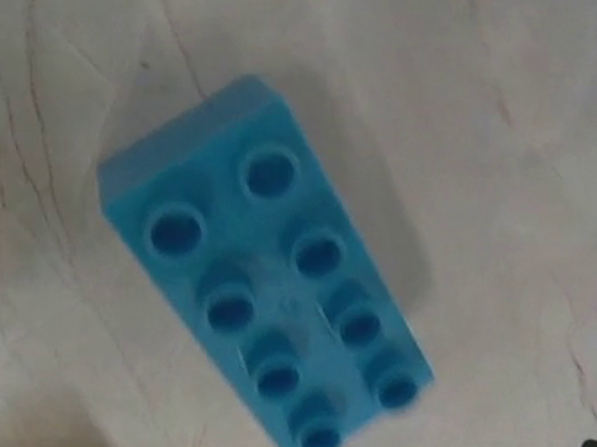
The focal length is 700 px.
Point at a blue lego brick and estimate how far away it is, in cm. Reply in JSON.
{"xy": [223, 203], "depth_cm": 10.5}
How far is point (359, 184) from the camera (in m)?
0.13
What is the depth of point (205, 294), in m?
0.11
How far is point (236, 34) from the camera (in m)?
0.12
